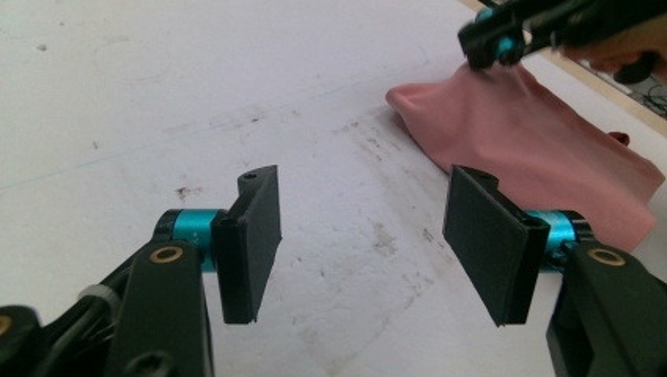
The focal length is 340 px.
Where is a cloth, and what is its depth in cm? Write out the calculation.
Pixel: (535, 148)
Edges: (410, 83), (650, 198)
Size in the image = sqrt((650 - 410)^2 + (198 - 83)^2) = 266 px
Actual size: about 18.8 cm
Distance from the camera = focal length * actual size / size in the image = 340 * 18.8 / 266 = 24.0 cm
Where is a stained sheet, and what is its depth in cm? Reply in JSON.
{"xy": [156, 101], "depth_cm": 22.5}
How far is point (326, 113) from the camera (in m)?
0.261
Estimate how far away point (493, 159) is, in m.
0.243
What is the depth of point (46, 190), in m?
0.167
